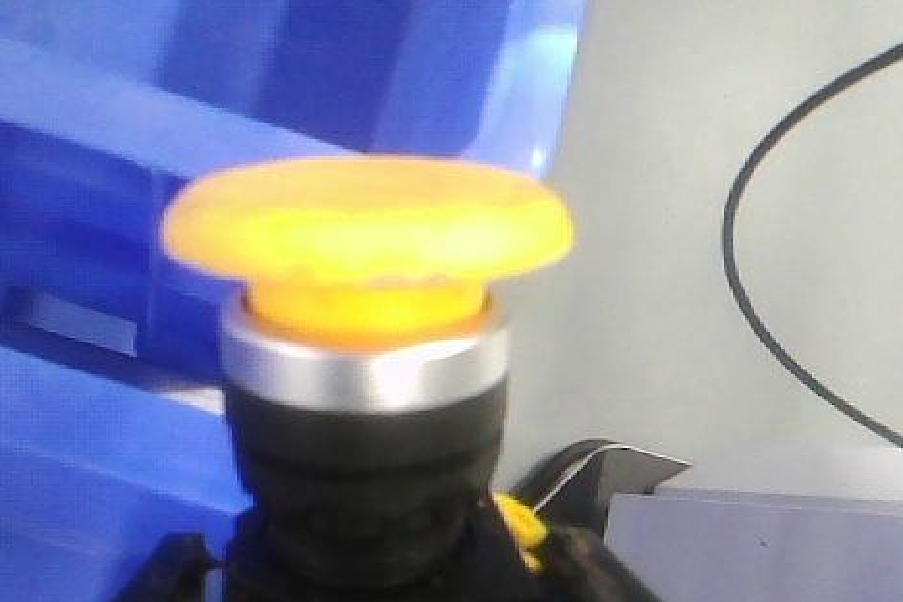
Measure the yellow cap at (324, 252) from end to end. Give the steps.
Actual size ≈ 3.7 cm
Endpoints: (168, 252), (564, 252)
Apparent size = 564 - 168 = 396 px
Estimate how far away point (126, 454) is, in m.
0.15
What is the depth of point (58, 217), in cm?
21.9
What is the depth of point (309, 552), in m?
0.10
